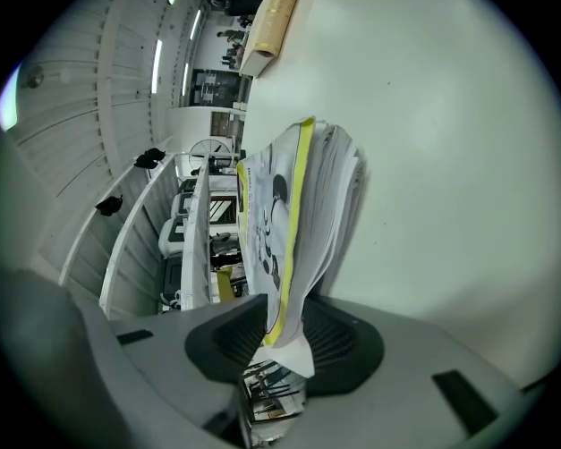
What is the direct line distance between the point at (198, 230) and the point at (330, 114)? I need it in millimetres. A rough figure will do. 851 millimetres
Tell me the distance from the viewpoint to the point at (330, 114). I need it in millimetres. A rough figure will do. 79 millimetres
So how far away from us is the point at (365, 148) in this picture? I need it in millimetres. A rough figure will do. 73 millimetres
Determine whether the point at (198, 230) or the point at (206, 129) is closer to the camera. the point at (198, 230)
Range to the point at (299, 107)? I need it in millimetres. A rough figure will do. 112 millimetres
camera to the point at (370, 247) distance pls
I need it in millimetres. A rough figure will do. 66 millimetres
What depth would a depth sensor at the camera report for the point at (343, 228)? I need it in millimetres. A rough figure will do. 87 millimetres
